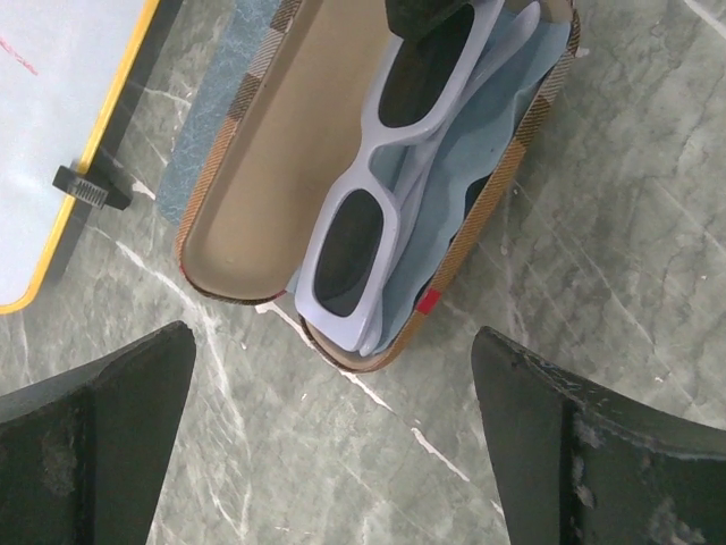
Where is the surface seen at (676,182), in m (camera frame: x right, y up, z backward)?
(0.107, 0.031, -0.169)

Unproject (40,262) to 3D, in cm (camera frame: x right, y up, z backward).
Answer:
(-20.8, 0.6, -30.8)

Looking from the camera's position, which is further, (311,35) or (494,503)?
(494,503)

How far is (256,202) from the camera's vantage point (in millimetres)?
186

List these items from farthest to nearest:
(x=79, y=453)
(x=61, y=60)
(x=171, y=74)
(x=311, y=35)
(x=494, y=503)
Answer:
(x=171, y=74)
(x=61, y=60)
(x=494, y=503)
(x=311, y=35)
(x=79, y=453)

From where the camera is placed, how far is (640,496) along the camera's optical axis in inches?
2.51

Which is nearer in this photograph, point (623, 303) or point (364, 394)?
point (623, 303)

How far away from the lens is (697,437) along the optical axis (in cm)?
6.8

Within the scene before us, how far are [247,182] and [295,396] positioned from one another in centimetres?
11.2

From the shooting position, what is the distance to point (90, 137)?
0.29 metres

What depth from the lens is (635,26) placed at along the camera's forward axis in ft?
0.58

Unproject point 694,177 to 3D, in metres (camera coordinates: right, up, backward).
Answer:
(0.112, 0.032, -0.167)

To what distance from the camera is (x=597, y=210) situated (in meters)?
0.18

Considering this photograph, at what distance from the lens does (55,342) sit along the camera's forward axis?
338 mm

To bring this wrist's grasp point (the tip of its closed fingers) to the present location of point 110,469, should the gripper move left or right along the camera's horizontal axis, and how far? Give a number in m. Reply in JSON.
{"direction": "left", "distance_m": 0.041}

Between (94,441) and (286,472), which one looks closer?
(94,441)

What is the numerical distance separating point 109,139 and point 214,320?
152 millimetres

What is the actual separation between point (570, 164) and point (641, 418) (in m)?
0.13

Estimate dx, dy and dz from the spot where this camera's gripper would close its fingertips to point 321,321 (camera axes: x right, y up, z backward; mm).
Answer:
(-7, -2, -52)

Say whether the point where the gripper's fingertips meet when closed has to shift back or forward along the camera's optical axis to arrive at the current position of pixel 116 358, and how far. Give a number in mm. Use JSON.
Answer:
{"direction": "back", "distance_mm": 41}

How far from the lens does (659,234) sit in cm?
17.1

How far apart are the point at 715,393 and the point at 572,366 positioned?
1.71 inches

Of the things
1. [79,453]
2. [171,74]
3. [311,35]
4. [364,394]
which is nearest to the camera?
[79,453]

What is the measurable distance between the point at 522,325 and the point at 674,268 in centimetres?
5.4

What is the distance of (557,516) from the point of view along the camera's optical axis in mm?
88

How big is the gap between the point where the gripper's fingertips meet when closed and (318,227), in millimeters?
63
